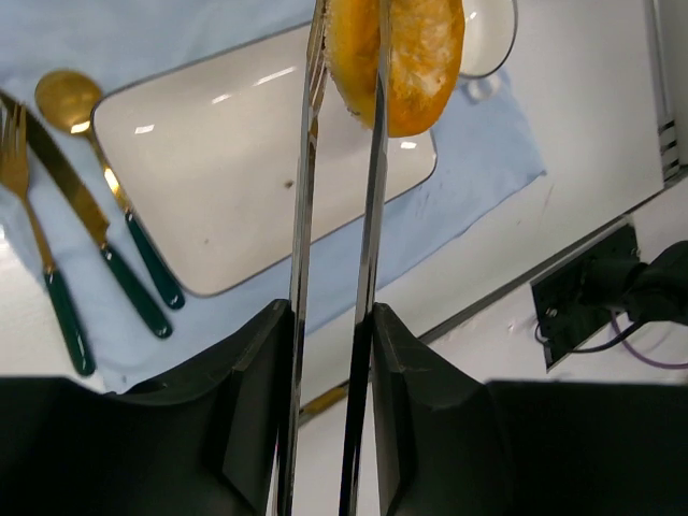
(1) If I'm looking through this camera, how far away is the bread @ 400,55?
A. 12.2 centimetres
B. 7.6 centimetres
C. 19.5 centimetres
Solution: C. 19.5 centimetres
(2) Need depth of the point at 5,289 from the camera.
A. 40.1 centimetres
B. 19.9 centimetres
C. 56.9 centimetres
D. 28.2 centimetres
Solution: D. 28.2 centimetres
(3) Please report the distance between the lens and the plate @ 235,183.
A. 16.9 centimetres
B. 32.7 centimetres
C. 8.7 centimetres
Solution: B. 32.7 centimetres
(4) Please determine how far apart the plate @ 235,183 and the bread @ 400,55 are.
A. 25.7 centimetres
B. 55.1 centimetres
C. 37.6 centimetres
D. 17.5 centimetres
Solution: D. 17.5 centimetres
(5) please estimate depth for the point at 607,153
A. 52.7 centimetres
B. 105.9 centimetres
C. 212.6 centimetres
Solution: A. 52.7 centimetres
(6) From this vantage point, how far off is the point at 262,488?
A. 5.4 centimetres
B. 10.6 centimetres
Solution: B. 10.6 centimetres
